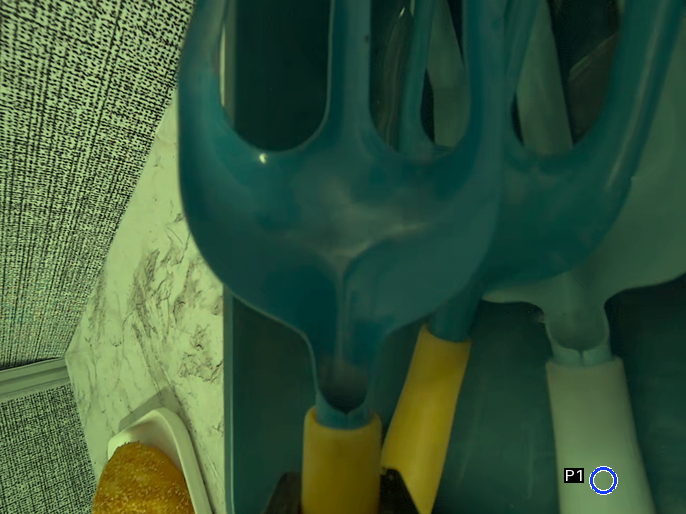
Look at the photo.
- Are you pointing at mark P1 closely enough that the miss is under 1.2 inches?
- no
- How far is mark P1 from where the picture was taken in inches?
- 3.7 inches
